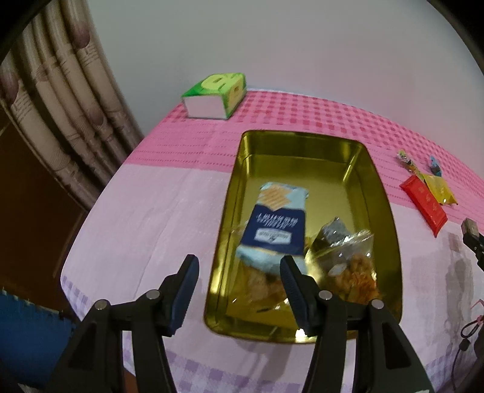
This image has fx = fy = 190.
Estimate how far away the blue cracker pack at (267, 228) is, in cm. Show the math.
Physical size ≈ 5.4 cm
Opposite edges: (245, 228), (304, 229)
Apparent size = √((304 - 245)² + (229 - 228)²) = 59 px
Depth = focal length · physical size / apparent size = 190 · 5.4 / 59 = 17.4 cm
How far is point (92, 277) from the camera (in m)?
0.192
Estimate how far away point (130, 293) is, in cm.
18.0
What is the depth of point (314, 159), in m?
0.256
